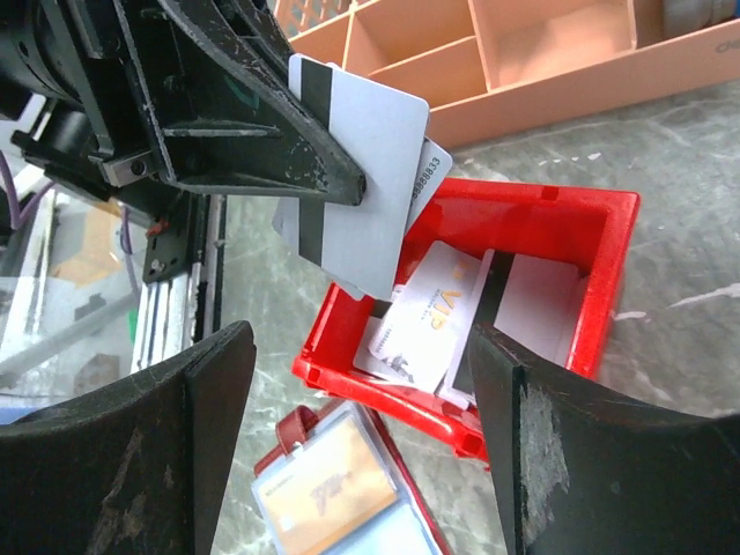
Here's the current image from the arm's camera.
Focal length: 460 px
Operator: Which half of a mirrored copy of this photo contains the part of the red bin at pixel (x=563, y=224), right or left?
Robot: left
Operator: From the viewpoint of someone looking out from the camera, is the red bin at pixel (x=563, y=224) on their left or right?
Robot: right
